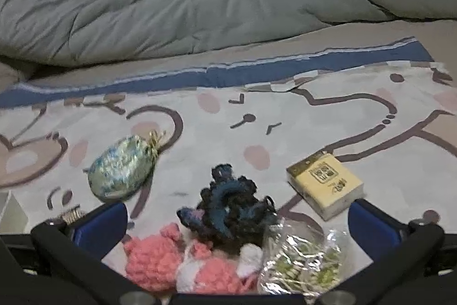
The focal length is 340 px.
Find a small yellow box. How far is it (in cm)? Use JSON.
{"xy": [328, 183], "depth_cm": 33.6}
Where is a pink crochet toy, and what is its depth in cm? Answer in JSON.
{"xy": [183, 267], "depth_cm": 26.6}
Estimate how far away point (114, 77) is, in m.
0.64
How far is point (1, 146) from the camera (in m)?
0.48
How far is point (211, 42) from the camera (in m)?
0.68
